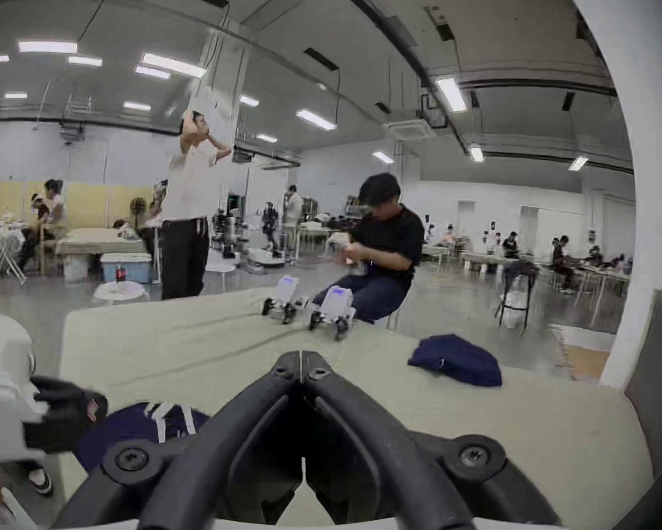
I need to know which of the point at (173, 84) and the point at (489, 345) is farther from the camera.
The point at (173, 84)

How far is it from the point at (253, 221) over to the point at (489, 345)? [m]
Around 4.0 m

I need to know which of the point at (189, 42) and the point at (357, 382) is farther from the camera.
The point at (189, 42)

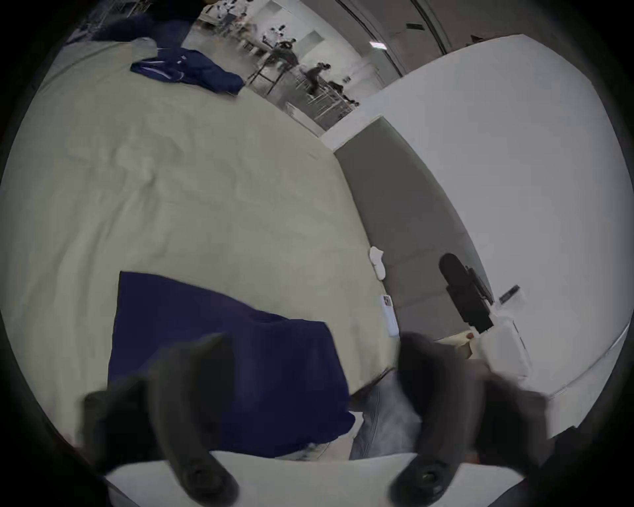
I need to know which of the point at (196, 236) and the point at (389, 283) is farther from the camera.
The point at (389, 283)

How far is it from the point at (185, 144) over to the point at (357, 115)? [m]
Around 1.4 m

I need to know which of the point at (194, 232) and the point at (357, 115) is farther from the camera.
The point at (357, 115)

